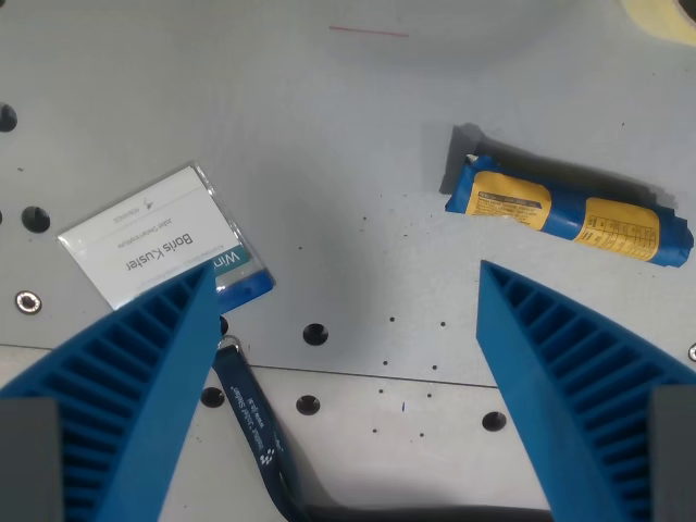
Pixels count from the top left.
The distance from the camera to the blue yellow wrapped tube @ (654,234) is 404 millimeters.
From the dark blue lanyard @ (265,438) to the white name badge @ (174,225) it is 173 millimeters.
